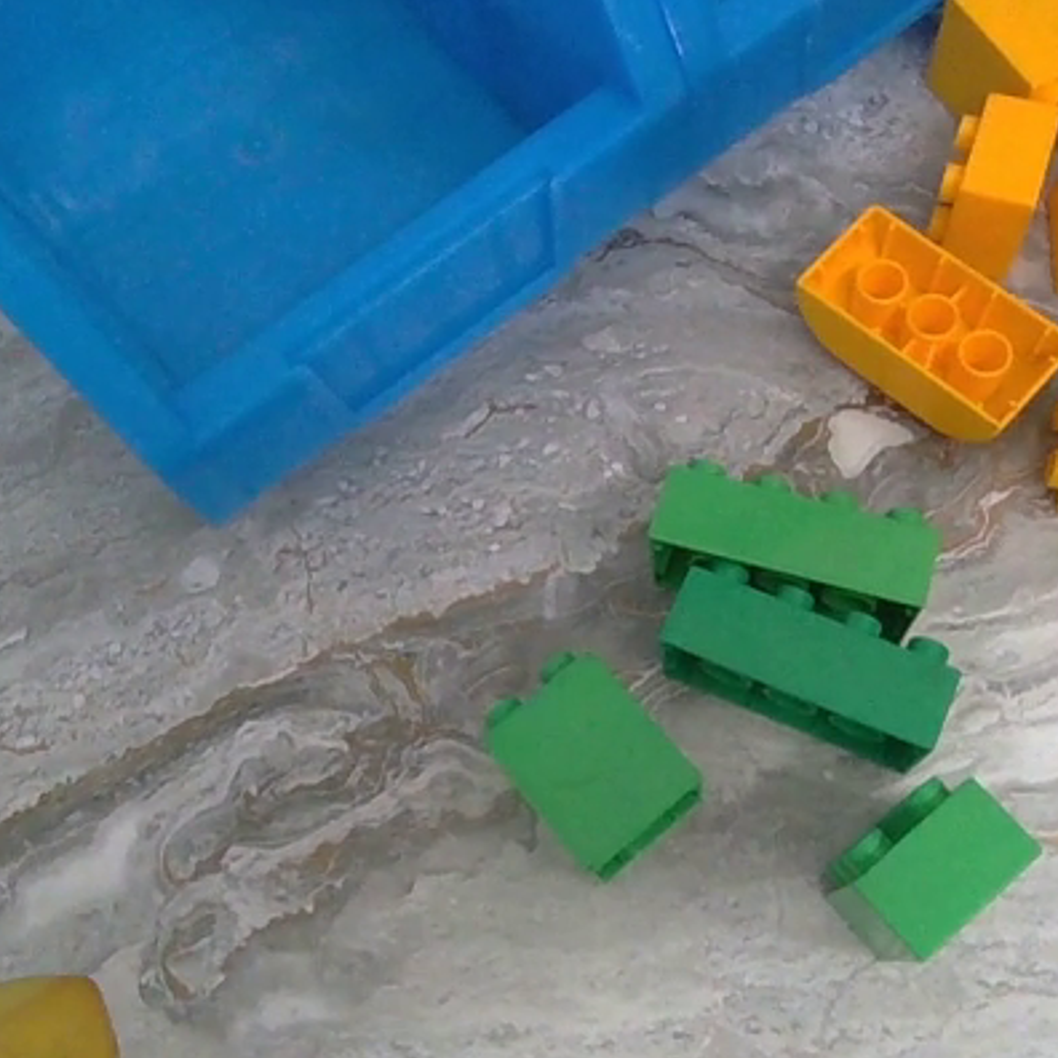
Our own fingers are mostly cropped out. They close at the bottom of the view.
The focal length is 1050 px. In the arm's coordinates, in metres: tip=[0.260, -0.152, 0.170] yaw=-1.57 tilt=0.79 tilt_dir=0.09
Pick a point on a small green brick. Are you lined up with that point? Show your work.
Small green brick: at (858, 557)
Spot straight below the gripper: (687, 1014)
Offset right in the picture ≈ 0.041 m
Offset up in the picture ≈ 0.097 m
Picture right, in the arm's axes = (cos(yaw), sin(yaw)) = (cos(-1.57), sin(-1.57)) = (0.001, -1.000)
Picture up, in the arm's axes = (-sin(yaw), cos(yaw)) = (1.000, 0.001)
Move = offset right × picture right + offset up × picture up = 0.041 × (0.001, -1.000) + 0.097 × (1.000, 0.001) = (0.097, -0.041) m
New position = tip + move = (0.260, -0.152) + (0.097, -0.041) = (0.357, -0.193) m
Distance to move = √(0.097² + (-0.041)²) = 0.105 m
Lined up (within 0.02 m)? 0.105 ≥ 0.02, so no
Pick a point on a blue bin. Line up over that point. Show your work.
Blue bin: at (247, 209)
Spot straight below the gripper: (687, 1014)
Offset right in the picture ≈ -0.127 m
Offset up in the picture ≈ 0.225 m
Picture right, in the arm's axes = (cos(yaw), sin(yaw)) = (cos(-1.57), sin(-1.57)) = (0.001, -1.000)
Picture up, in the arm's axes = (-sin(yaw), cos(yaw)) = (1.000, 0.001)
Move = offset right × picture right + offset up × picture up = -0.127 × (0.001, -1.000) + 0.225 × (1.000, 0.001) = (0.225, 0.127) m
New position = tip + move = (0.260, -0.152) + (0.225, 0.127) = (0.485, -0.025) m
Distance to move = √(0.225² + 0.127²) = 0.258 m
Lined up to begin with (within 0.02 m)? 0.258 ≥ 0.02, so no
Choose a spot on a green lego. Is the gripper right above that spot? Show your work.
Green lego: at (605, 776)
Spot straight below the gripper: (687, 1014)
Offset right in the picture ≈ -0.016 m
Offset up in the picture ≈ 0.049 m
Picture right, in the arm's axes = (cos(yaw), sin(yaw)) = (cos(-1.57), sin(-1.57)) = (0.001, -1.000)
Picture up, in the arm's axes = (-sin(yaw), cos(yaw)) = (1.000, 0.001)
Move = offset right × picture right + offset up × picture up = -0.016 × (0.001, -1.000) + 0.049 × (1.000, 0.001) = (0.049, 0.016) m
New position = tip + move = (0.260, -0.152) + (0.049, 0.016) = (0.309, -0.136) m
Distance to move = √(0.049² + 0.016²) = 0.052 m
Lined up (within 0.02 m)? 0.052 ≥ 0.02, so no
